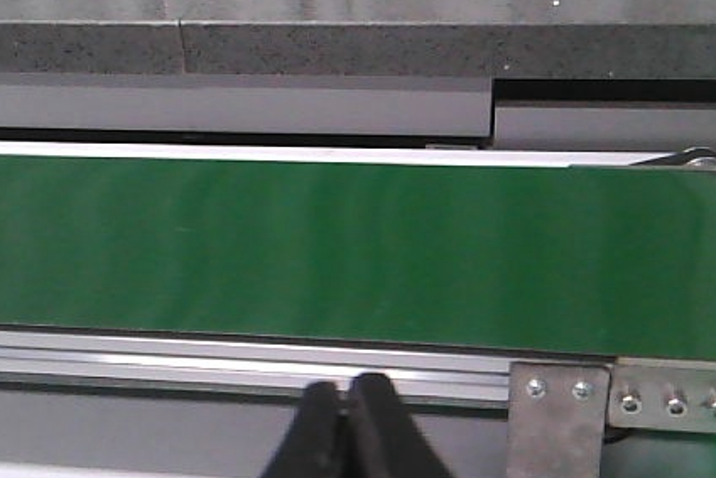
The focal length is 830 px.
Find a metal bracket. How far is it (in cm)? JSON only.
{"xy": [556, 397], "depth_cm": 29.1}
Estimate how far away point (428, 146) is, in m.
0.619
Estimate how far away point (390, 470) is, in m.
0.087
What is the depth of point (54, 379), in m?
0.327
